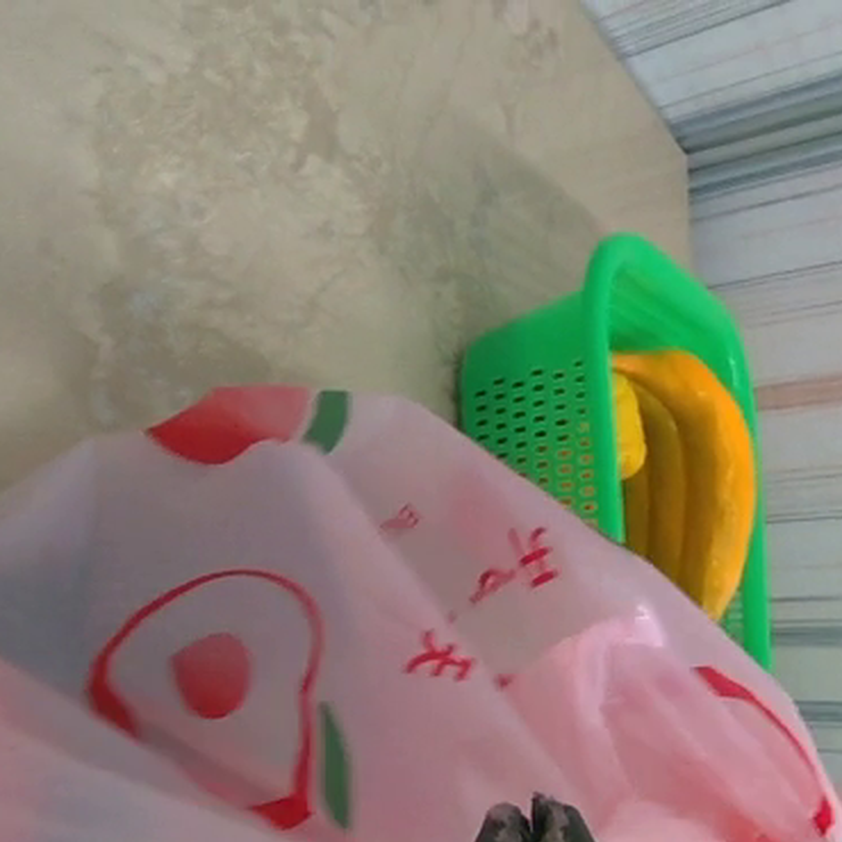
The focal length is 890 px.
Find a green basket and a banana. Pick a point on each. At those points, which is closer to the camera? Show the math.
Green basket: pixel (538, 374), depth ~ 42.1 cm
Banana: pixel (720, 467), depth ~ 52.4 cm
Compare the depths: 42.1 < 52.4
Answer: green basket
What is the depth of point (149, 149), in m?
0.298
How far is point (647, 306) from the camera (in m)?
0.492
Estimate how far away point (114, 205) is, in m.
0.285
